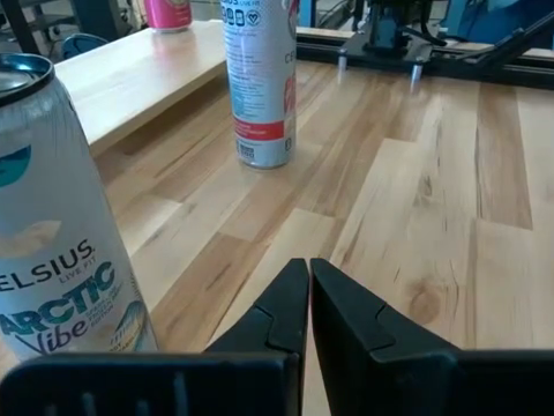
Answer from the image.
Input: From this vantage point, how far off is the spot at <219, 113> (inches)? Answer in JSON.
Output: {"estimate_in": 17.6}
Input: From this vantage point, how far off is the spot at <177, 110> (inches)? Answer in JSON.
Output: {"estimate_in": 18.0}
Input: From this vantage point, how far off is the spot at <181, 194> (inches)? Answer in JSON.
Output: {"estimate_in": 12.7}
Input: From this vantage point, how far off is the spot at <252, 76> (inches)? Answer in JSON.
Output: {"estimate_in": 11.6}
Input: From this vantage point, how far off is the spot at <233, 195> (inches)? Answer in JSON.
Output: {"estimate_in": 12.6}
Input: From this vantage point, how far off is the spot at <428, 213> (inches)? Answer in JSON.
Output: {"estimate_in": 11.7}
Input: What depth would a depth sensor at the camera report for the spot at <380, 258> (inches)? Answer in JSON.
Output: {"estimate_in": 10.3}
